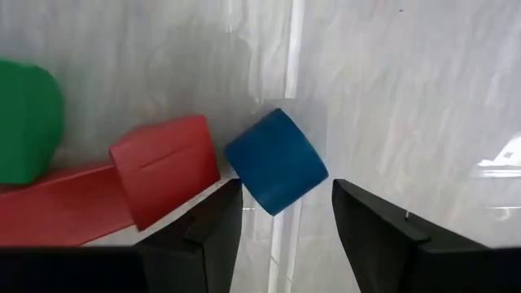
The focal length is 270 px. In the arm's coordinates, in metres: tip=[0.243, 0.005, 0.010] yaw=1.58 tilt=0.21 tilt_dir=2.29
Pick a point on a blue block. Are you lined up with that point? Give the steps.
Blue block: pixel (277, 170)
Where the gripper would land: (285, 191)
Offset right in the picture: about -0.005 m
Offset up in the picture: about 0.012 m
Picture right, in the arm's axes = (cos(yaw), sin(yaw)) = (cos(1.58), sin(1.58)) = (-0.009, 1.000)
Picture up, in the arm's axes = (-sin(yaw), cos(yaw)) = (-1.000, -0.009)
Move = offset right * picture right + offset up * picture up = -0.005 * (-0.009, 1.000) + 0.012 * (-1.000, -0.009) = (-0.012, -0.005) m
New position = tip + move = (0.243, 0.005) + (-0.012, -0.005) = (0.231, 0.000) m
Distance to move = sqrt((-0.012)^2 + (-0.005)^2) = 0.013 m
Lined up (within 0.02 m)? 0.013 < 0.02, so yes
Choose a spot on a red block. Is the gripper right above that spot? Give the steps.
Red block: pixel (167, 166)
Where the gripper would land: (285, 191)
Offset right in the picture: about -0.045 m
Offset up in the picture: about 0.013 m
Picture right, in the arm's axes = (cos(yaw), sin(yaw)) = (cos(1.58), sin(1.58)) = (-0.009, 1.000)
Picture up, in the arm's axes = (-sin(yaw), cos(yaw)) = (-1.000, -0.009)
Move = offset right * picture right + offset up * picture up = -0.045 * (-0.009, 1.000) + 0.013 * (-1.000, -0.009) = (-0.013, -0.045) m
New position = tip + move = (0.243, 0.005) + (-0.013, -0.045) = (0.230, -0.040) m
Distance to move = sqrt((-0.013)^2 + (-0.045)^2) = 0.047 m
Lined up (within 0.02 m)? 0.047 >= 0.02, so no
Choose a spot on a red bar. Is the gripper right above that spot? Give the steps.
Red bar: pixel (49, 216)
Where the gripper would land: (285, 191)
Offset right in the picture: about -0.088 m
Offset up in the picture: about -0.003 m
Picture right, in the arm's axes = (cos(yaw), sin(yaw)) = (cos(1.58), sin(1.58)) = (-0.009, 1.000)
Picture up, in the arm's axes = (-sin(yaw), cos(yaw)) = (-1.000, -0.009)
Move = offset right * picture right + offset up * picture up = -0.088 * (-0.009, 1.000) + (-0.003) * (-1.000, -0.009) = (0.004, -0.088) m
New position = tip + move = (0.243, 0.005) + (0.004, -0.088) = (0.247, -0.083) m
Distance to move = sqrt(0.004^2 + (-0.088)^2) = 0.088 m
Lined up (within 0.02 m)? 0.088 >= 0.02, so no
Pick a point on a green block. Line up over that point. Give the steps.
Green block: pixel (29, 122)
Where the gripper would land: (285, 191)
Offset right in the picture: about -0.085 m
Offset up in the picture: about 0.032 m
Picture right, in the arm's axes = (cos(yaw), sin(yaw)) = (cos(1.58), sin(1.58)) = (-0.009, 1.000)
Picture up, in the arm's axes = (-sin(yaw), cos(yaw)) = (-1.000, -0.009)
Move = offset right * picture right + offset up * picture up = -0.085 * (-0.009, 1.000) + 0.032 * (-1.000, -0.009) = (-0.031, -0.085) m
New position = tip + move = (0.243, 0.005) + (-0.031, -0.085) = (0.212, -0.080) m
Distance to move = sqrt((-0.031)^2 + (-0.085)^2) = 0.090 m
Already lined up (within 0.02 m)? 0.090 >= 0.02, so no
